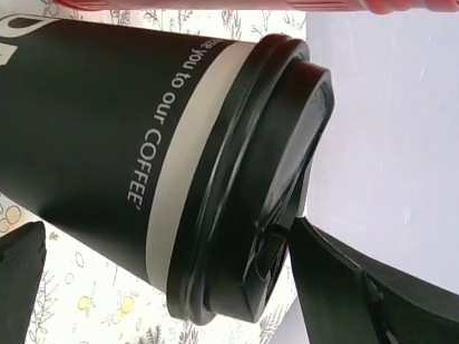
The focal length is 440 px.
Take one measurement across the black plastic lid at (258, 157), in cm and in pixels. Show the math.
Actual size ~ 7.7 cm
Edge pixels: (206, 322), (296, 40)
Size in the image = sqrt((296 - 206)**2 + (322 - 40)**2) = 296 px
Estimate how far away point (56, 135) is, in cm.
11.4
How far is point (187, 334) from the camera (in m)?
0.363
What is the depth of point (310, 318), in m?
0.127
